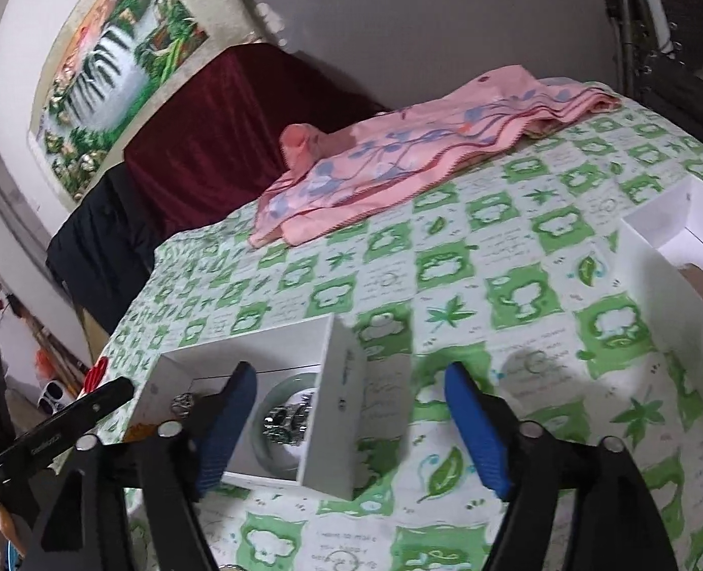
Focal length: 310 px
What is the distance between point (607, 212) and point (546, 121), measured point to point? Use cm. Digits only. 17.3
Determine whether point (242, 84) is positioned at a distance of less than 70 centimeters from the camera. yes
depth of point (546, 121)
Use cm. Digits only. 27.1
Camera distance of point (301, 322)? Use cm. Digits only. 17.8
From the camera's viewpoint, is point (607, 212) closer in than point (417, 226)? yes
Which sits closer to the camera, point (296, 65) or point (211, 405), in this frame? point (211, 405)
Tell me the distance between point (301, 322) and point (211, 405). Use cm. Digits only. 9.2
